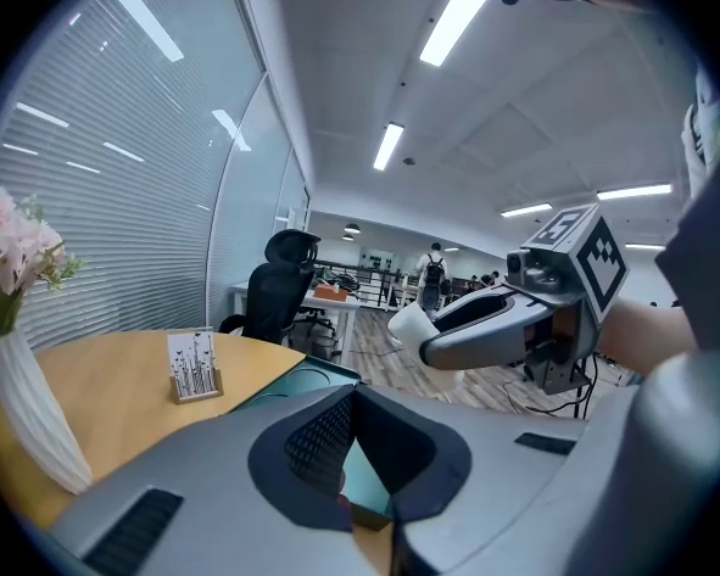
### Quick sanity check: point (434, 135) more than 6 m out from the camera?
No.

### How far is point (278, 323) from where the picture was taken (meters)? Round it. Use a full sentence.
The range from the camera to point (278, 323) is 0.8 m.

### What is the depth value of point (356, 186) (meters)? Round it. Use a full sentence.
In this image, the depth of point (356, 186) is roughly 3.8 m.

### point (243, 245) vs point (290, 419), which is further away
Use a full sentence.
Comparing point (243, 245) with point (290, 419), the object at greater depth is point (243, 245).

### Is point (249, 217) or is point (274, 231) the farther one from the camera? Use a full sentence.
For point (249, 217) versus point (274, 231), the deeper object is point (274, 231).

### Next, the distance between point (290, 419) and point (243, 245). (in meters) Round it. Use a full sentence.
The actual distance between point (290, 419) and point (243, 245) is close to 1.7 m.

